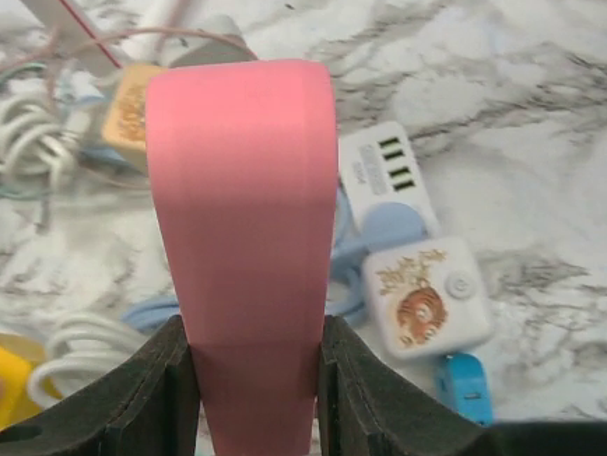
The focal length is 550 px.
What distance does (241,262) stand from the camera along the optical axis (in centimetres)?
9.6

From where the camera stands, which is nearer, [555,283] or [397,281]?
[397,281]

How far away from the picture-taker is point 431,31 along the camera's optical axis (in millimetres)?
415

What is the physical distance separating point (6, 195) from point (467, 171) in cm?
35.5

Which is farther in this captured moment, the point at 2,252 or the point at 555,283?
the point at 2,252

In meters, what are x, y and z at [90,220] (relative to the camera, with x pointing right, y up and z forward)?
(-0.165, 0.006, 0.418)

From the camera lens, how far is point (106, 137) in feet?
1.092

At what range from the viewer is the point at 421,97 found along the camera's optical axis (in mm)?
402

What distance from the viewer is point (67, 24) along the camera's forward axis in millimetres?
336

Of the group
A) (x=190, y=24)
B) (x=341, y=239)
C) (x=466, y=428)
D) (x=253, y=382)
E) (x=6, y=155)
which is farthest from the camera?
(x=190, y=24)

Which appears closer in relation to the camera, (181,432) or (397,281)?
(181,432)

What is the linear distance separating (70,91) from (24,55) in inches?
2.50

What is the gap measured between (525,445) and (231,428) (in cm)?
13.0

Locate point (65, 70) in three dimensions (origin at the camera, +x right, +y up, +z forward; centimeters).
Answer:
(-20.2, 13.3, 46.2)

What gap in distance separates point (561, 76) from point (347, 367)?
1.173 ft

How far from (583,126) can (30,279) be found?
0.414 metres

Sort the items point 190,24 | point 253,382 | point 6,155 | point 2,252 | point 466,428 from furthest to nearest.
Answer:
point 190,24 → point 2,252 → point 6,155 → point 253,382 → point 466,428

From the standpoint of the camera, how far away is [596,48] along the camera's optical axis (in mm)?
390

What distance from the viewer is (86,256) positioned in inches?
16.14

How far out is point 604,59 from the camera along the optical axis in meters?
0.387

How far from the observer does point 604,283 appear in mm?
346

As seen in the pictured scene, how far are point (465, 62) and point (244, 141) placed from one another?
361mm

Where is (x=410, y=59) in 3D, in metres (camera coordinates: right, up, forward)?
(0.078, 0.123, 0.411)
